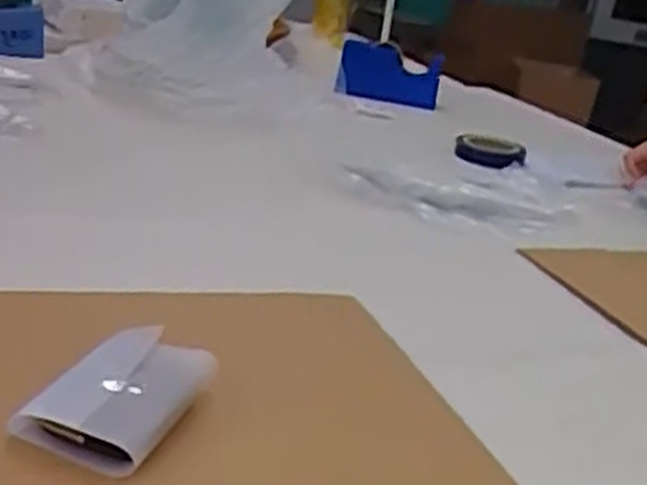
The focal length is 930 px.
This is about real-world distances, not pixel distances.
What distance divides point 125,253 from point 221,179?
0.280 meters

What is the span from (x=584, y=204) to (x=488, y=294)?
0.427 m

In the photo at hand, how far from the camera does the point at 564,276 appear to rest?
109.2 centimetres

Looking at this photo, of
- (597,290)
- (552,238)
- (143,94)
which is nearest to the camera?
(597,290)

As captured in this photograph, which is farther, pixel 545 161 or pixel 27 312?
pixel 545 161

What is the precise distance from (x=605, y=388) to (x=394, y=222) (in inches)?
15.09

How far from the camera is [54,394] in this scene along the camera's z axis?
0.625 metres

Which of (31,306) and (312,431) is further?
(31,306)

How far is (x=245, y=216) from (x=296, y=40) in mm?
953

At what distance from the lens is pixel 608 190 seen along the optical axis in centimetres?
141.3

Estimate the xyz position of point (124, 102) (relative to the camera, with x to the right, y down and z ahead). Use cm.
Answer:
(-30.4, -21.3, 139.6)

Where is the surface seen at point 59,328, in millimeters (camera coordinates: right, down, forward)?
(-226, 74, 780)

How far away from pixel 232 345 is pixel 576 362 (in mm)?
333

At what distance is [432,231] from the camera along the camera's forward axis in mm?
1139

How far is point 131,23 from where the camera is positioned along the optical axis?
5.264 ft

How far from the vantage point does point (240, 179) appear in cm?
125.2

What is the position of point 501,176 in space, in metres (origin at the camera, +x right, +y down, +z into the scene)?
(0.258, -0.097, 1.402)

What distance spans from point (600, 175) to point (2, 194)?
88.7 centimetres

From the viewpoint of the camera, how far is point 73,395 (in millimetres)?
624

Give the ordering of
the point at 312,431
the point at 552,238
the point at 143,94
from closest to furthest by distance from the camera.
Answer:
the point at 312,431 → the point at 552,238 → the point at 143,94

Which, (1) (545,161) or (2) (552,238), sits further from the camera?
(1) (545,161)

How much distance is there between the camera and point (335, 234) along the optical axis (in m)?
1.118

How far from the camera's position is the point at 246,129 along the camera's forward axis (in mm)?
1387
